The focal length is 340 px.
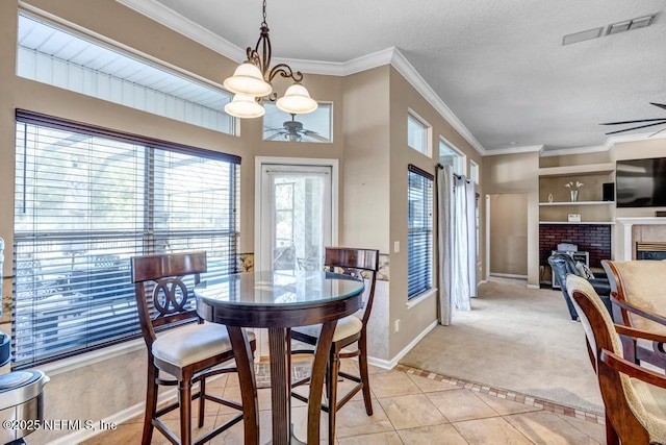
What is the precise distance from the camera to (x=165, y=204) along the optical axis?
2.54 m

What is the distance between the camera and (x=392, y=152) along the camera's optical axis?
3164 mm

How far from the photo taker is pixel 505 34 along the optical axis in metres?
2.79

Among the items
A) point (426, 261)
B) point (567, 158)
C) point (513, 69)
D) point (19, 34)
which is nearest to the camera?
point (19, 34)

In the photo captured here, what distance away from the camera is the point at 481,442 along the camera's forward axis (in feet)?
6.70

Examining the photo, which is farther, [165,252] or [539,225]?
[539,225]

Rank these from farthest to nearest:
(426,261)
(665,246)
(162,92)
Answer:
1. (665,246)
2. (426,261)
3. (162,92)

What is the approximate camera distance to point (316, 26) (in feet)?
8.80

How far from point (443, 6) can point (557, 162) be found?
6.30 metres

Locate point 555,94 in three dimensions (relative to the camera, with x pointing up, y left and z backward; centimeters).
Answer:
(155, -270, -409)

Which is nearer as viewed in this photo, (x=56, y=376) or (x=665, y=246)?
(x=56, y=376)

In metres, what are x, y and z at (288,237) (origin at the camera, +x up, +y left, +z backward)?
(-0.14, 0.43, -3.30)

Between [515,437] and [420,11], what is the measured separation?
2.96 m

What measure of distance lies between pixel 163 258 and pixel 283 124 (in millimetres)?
1802

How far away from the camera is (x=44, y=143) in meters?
1.92

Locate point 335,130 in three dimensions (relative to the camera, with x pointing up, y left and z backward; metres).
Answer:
(0.92, -0.03, -3.38)

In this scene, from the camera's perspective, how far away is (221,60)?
2.93 metres

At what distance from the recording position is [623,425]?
4.41ft

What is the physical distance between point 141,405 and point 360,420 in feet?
4.94

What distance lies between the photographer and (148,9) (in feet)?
7.72

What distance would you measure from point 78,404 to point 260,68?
2.29 m

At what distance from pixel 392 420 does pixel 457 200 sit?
3659 millimetres

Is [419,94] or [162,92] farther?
[419,94]
